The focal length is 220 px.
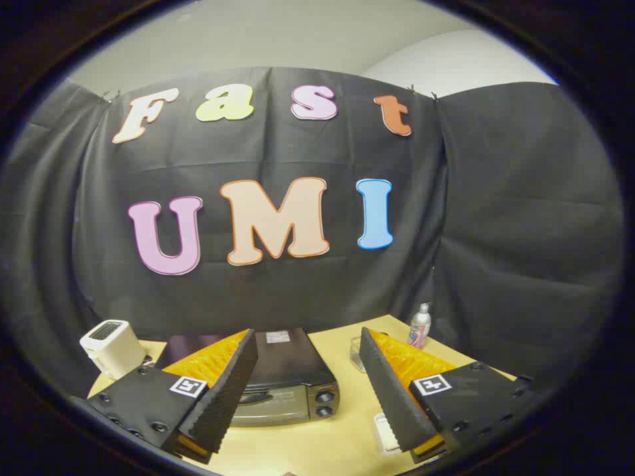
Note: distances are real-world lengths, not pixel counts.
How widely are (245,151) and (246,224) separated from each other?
0.994 feet

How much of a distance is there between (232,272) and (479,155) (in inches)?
46.96

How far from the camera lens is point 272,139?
0.710m

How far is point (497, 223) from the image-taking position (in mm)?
678

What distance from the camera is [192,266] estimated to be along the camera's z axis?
25.63 inches

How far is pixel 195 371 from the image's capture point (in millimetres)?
74

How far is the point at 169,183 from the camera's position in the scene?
23.95 inches

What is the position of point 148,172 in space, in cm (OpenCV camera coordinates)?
(-61.5, -28.6, 57.9)

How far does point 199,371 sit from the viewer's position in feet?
0.243

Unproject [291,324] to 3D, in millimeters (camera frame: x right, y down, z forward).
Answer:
(-99, 378, 765)

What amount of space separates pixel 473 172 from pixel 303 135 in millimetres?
781

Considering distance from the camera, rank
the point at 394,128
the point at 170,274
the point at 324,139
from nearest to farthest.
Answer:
the point at 170,274 < the point at 324,139 < the point at 394,128

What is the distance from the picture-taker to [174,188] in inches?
24.28

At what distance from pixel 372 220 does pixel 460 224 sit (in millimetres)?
457

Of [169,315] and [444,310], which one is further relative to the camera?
[444,310]

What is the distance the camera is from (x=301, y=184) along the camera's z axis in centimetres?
74.3

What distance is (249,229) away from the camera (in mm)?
698

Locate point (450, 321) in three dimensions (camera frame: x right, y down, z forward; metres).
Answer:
(0.683, 0.481, 0.880)

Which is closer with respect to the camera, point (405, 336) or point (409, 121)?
point (405, 336)

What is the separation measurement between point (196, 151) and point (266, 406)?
85.3 cm

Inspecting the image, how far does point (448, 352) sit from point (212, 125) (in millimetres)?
1229

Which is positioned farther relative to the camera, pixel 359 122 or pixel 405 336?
pixel 359 122

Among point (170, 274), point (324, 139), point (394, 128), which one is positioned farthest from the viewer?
point (394, 128)
